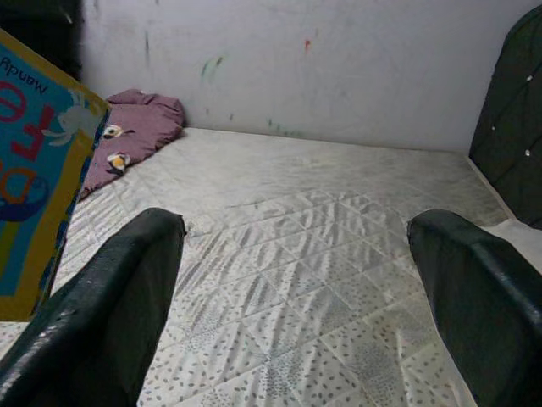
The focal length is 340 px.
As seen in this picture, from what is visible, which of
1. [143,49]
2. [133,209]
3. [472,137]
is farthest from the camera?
[143,49]

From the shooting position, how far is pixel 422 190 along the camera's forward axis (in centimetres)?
110.5

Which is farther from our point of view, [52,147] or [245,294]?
[245,294]

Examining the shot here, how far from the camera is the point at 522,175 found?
0.95m

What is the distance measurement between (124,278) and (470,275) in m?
0.07

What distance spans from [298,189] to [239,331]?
57.2cm

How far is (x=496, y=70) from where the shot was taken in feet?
3.97

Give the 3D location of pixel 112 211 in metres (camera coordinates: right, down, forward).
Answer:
(-0.441, 0.033, 0.952)

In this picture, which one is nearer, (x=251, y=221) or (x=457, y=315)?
(x=457, y=315)

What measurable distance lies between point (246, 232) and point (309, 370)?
0.40m

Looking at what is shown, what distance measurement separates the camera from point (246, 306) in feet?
2.16

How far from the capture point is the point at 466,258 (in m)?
0.08

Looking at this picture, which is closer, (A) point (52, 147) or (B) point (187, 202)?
(A) point (52, 147)

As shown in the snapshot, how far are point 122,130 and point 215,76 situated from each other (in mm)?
462

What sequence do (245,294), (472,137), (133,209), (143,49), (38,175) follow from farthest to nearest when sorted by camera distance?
(143,49), (472,137), (133,209), (245,294), (38,175)

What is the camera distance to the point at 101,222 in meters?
0.90

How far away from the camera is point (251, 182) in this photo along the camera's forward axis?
3.714 ft

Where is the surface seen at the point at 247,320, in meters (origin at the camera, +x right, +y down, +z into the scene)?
(-0.044, 0.219, 0.629)

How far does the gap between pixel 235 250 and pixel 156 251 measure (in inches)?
29.13

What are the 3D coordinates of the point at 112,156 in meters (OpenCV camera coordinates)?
(-0.554, -0.150, 1.196)

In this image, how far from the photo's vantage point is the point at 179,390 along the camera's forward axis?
1.677 ft

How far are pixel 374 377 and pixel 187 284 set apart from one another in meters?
0.39

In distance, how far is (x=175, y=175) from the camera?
116.6 cm
